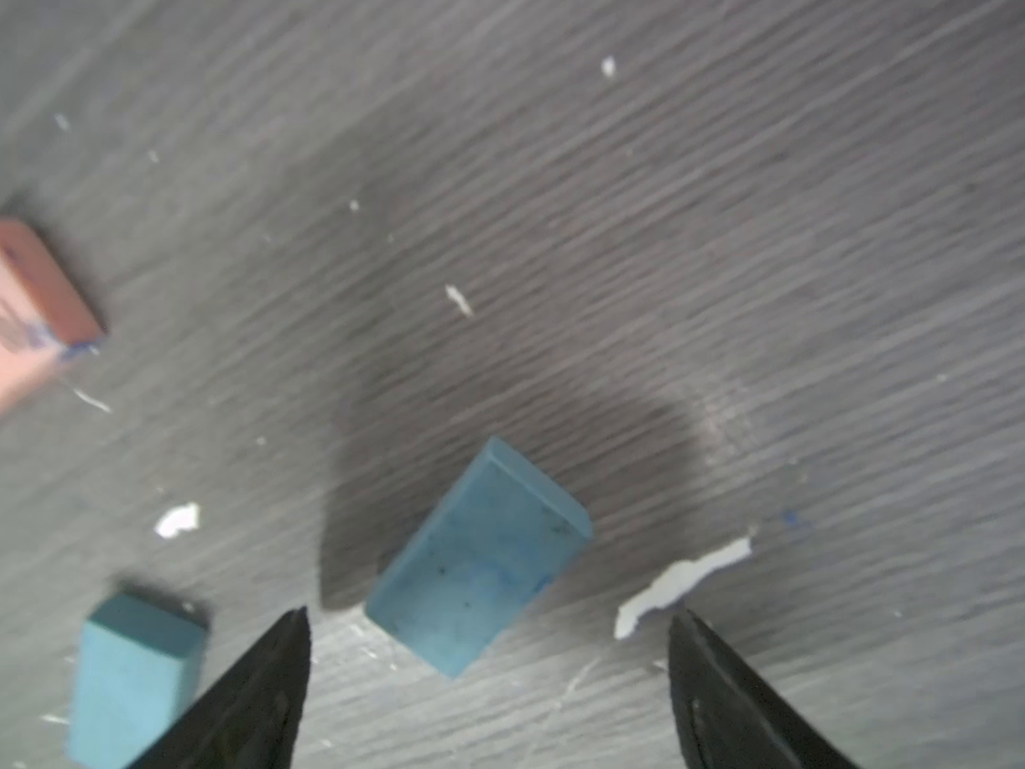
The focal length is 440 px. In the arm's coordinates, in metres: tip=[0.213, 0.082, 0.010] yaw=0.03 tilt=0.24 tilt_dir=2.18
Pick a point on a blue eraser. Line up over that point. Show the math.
Blue eraser: at (506, 531)
Spot straight below the gripper: (503, 629)
Error right in the picture ≈ 0.001 m
Error up in the picture ≈ 0.027 m
Picture right, in the arm's axes = (cos(yaw), sin(yaw)) = (cos(0.03), sin(0.03)) = (1.000, 0.030)
Picture up, in the arm's axes = (-sin(yaw), cos(yaw)) = (-0.030, 1.000)
Move = error right · picture right + error up · picture up = 0.001 · (1.000, 0.030) + 0.027 · (-0.030, 1.000) = (0.000, 0.027) m
New position = tip + move = (0.213, 0.082) + (0.000, 0.027) = (0.213, 0.109) m
Distance to move = √(0.000² + 0.027²) = 0.027 m
Already lined up (within 0.02 m)? 0.027 ≥ 0.02, so no
